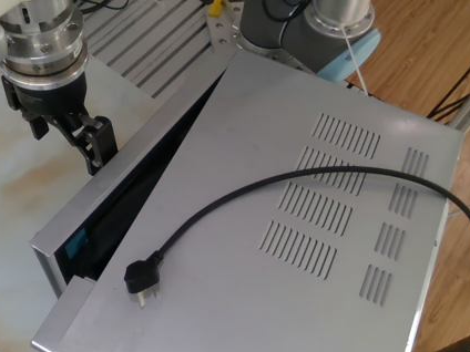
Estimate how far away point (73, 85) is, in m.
0.516
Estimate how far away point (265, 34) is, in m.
0.964
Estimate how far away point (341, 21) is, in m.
0.808
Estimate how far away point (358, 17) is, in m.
0.800
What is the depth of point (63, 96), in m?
0.516
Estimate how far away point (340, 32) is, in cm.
82.4
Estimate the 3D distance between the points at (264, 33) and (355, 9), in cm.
20.8
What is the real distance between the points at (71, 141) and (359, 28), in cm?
53.0
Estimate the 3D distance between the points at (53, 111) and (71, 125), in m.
0.037
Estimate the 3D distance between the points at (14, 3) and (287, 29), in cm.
60.9
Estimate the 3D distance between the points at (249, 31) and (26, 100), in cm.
59.7
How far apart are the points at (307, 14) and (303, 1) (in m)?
0.055
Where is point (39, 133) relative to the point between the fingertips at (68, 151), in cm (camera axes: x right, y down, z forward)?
-3.7, -2.3, 0.3
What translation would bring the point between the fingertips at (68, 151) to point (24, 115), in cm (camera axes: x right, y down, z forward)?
-4.7, -4.0, -3.0
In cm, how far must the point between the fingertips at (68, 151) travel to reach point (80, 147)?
6.9
